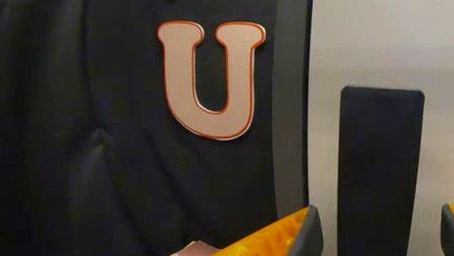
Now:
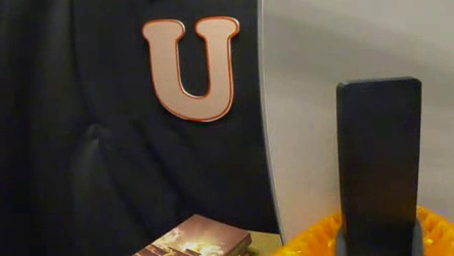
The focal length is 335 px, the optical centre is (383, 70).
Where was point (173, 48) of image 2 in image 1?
[189, 54]
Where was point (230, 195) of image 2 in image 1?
[242, 223]
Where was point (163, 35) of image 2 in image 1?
[179, 38]
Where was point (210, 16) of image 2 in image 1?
[233, 21]
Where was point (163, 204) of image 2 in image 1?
[168, 224]
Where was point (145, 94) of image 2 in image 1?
[157, 103]
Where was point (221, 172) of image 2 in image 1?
[233, 193]
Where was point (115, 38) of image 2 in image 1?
[128, 37]
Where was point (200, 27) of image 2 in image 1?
[222, 32]
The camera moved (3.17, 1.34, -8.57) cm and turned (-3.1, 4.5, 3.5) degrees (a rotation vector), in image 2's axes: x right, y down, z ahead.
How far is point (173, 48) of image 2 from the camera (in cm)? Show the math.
Match in image 1: (189, 54)
Lens distortion: too large to triangulate
Estimated depth ≈ 71.1 cm
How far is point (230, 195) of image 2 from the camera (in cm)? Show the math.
Match in image 1: (242, 223)
Lens distortion: too large to triangulate
Estimated depth ≈ 73.9 cm
